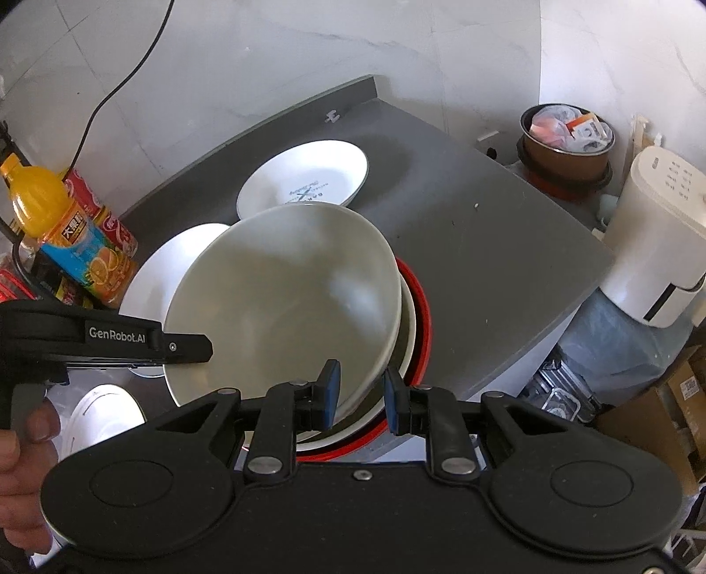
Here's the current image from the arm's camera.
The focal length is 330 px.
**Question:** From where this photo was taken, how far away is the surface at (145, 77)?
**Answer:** 13.2 inches.

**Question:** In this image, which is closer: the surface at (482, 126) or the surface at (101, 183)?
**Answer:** The surface at (101, 183).

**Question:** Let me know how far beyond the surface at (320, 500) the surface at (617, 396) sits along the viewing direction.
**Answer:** 19.1 inches.

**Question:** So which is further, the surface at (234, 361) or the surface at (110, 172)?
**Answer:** The surface at (110, 172).

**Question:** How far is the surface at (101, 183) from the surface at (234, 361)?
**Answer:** 18.4 inches.

